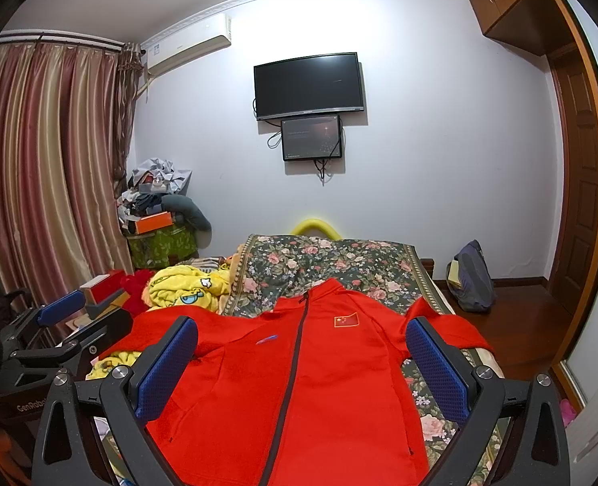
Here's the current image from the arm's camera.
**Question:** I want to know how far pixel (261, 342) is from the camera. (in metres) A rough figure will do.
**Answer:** Looks like 0.57 metres.

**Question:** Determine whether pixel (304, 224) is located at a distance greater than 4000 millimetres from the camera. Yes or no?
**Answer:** no

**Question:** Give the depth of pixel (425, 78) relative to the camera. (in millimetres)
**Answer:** Maybe 1224 millimetres.

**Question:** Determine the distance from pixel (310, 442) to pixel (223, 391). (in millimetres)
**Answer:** About 203 millimetres, straight-line.

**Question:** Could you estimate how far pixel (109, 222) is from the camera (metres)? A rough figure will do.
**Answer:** 1.50 metres.

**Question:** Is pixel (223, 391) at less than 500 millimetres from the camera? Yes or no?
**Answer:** yes

